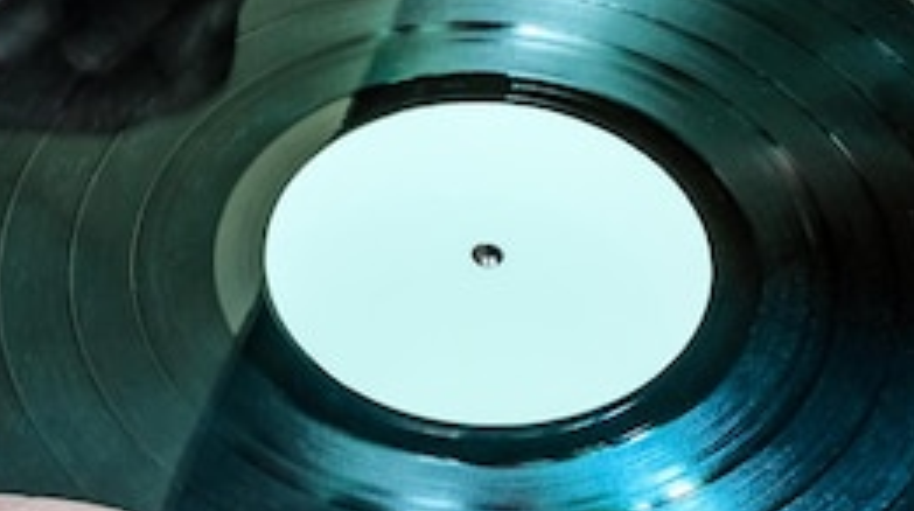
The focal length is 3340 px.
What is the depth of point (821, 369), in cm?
73.1
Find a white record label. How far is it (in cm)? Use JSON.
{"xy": [488, 264], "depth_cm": 76.9}
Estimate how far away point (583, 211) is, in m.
0.785
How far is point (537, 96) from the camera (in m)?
0.807
